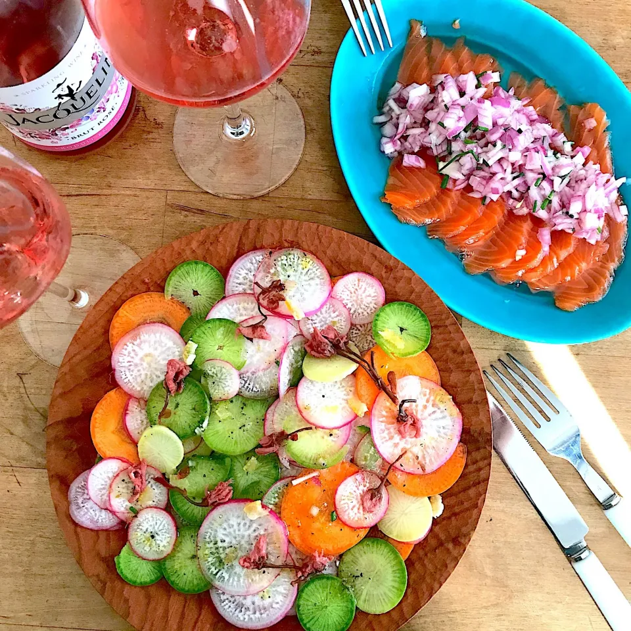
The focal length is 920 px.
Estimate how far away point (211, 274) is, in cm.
54.6
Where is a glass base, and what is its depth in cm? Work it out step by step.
Location: (74, 274)
Edges: (32, 350), (115, 240)
Size in pixels = √((115 − 32)² + (350 − 240)²) = 138 px
Real size ≈ 8.7 cm
Distance from the camera = focal length × real size / size in pixels = 920 × 8.7 / 138 = 58.0 cm
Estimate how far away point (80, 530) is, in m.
0.53
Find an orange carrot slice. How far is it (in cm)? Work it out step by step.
Location: (319, 513)
Edges: (319, 472), (321, 553)
Size in pixels = √((321 − 319)² + (553 − 472)²) = 81 px
Real size ≈ 4.5 cm
Distance from the camera = focal length × real size / size in pixels = 920 × 4.5 / 81 = 51.1 cm
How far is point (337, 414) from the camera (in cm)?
52.0
